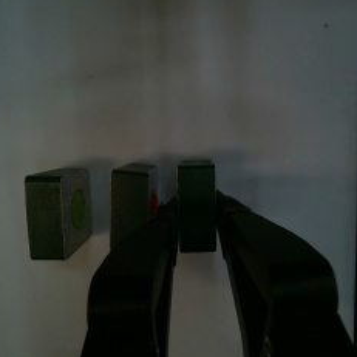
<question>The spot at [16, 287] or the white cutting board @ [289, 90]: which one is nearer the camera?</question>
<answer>The white cutting board @ [289, 90]</answer>
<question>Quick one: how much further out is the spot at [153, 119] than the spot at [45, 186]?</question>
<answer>Around 2.7 cm</answer>
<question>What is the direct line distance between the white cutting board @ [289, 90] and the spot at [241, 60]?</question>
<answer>Around 3.5 cm</answer>
